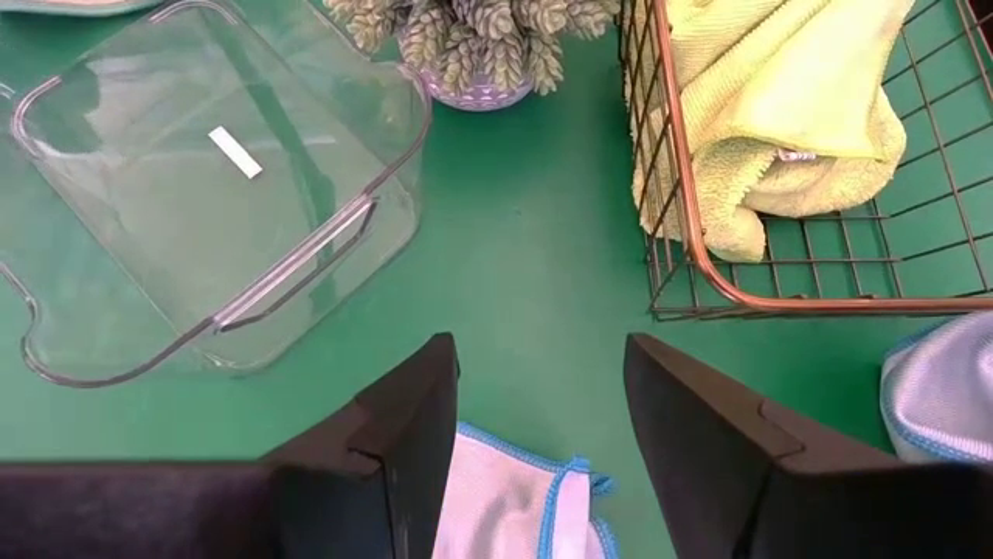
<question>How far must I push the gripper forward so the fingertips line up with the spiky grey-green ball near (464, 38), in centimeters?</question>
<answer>16.0</answer>
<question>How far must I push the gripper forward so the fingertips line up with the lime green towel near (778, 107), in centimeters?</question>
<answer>13.3</answer>
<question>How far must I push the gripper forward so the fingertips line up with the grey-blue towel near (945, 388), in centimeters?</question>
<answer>9.2</answer>
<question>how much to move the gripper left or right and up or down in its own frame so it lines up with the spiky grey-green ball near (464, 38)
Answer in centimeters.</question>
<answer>left by 2.6 and up by 8.0</answer>
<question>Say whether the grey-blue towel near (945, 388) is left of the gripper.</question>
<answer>no</answer>
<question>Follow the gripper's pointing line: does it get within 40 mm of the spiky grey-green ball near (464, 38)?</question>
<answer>no</answer>
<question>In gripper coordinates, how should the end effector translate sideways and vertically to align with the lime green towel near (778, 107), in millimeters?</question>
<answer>right by 111 and up by 50</answer>
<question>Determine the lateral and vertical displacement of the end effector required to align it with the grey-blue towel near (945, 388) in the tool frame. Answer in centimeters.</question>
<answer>right by 18.6 and down by 6.5</answer>
